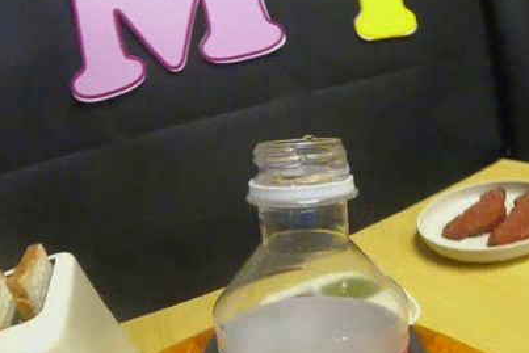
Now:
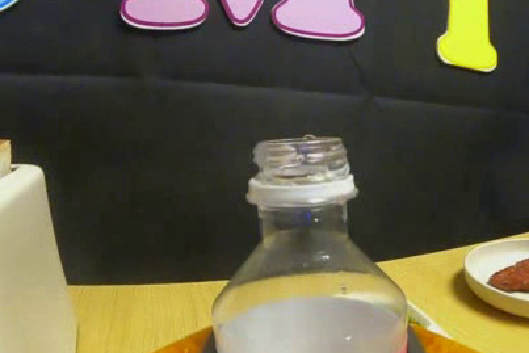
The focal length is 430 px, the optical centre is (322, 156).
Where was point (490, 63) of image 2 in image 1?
[410, 26]
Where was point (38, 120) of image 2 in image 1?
[39, 205]
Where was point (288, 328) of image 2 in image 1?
moved
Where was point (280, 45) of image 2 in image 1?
[216, 75]
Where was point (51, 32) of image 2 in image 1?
[23, 125]
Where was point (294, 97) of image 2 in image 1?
[243, 116]
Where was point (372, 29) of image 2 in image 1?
[292, 33]
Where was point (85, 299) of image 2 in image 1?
[139, 329]
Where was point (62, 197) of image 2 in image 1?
[91, 265]
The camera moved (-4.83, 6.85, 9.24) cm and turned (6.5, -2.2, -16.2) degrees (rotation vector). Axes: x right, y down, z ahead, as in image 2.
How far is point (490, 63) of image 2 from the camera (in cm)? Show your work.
Match in image 1: (410, 26)
Lens distortion: too large to triangulate
Depth by eye ~ 80.7 cm
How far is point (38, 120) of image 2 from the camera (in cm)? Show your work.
Match in image 1: (39, 205)
Lens distortion: too large to triangulate
Depth by eye ~ 43.0 cm
